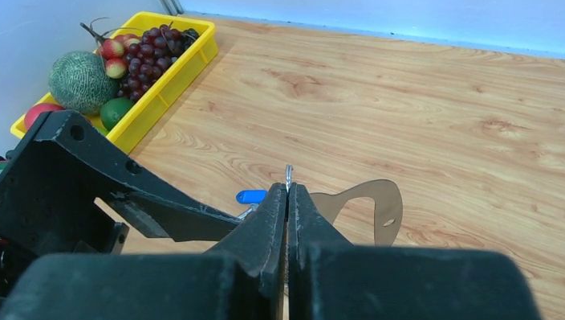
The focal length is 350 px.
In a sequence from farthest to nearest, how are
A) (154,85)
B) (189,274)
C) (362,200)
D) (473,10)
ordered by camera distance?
1. (154,85)
2. (473,10)
3. (362,200)
4. (189,274)

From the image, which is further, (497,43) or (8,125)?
(8,125)

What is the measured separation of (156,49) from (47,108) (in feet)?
0.762

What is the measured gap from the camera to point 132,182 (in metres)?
0.178

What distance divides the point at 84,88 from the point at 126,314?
691 millimetres

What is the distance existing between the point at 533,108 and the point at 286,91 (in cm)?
37.3

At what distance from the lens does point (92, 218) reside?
0.189 m

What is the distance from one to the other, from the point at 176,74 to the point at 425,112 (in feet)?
1.430

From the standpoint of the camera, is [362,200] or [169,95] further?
[169,95]

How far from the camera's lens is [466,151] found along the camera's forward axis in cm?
45.6

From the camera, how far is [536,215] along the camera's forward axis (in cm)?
39.0

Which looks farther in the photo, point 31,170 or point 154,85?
point 154,85

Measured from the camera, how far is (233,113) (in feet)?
2.000

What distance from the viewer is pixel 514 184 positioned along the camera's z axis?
1.363ft

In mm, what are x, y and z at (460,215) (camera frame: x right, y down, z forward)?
(215, 66, 413)

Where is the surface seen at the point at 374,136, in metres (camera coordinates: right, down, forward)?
(0.136, -0.035, 0.508)

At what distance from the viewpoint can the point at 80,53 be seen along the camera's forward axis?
627 mm

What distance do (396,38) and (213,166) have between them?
0.408 metres

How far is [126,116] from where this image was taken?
22.75 inches

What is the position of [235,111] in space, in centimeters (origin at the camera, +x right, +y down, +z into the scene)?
(-8.3, -8.7, 61.2)

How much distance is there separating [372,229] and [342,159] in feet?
0.375

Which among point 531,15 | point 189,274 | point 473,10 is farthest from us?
point 473,10

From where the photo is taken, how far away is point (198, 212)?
0.191 metres
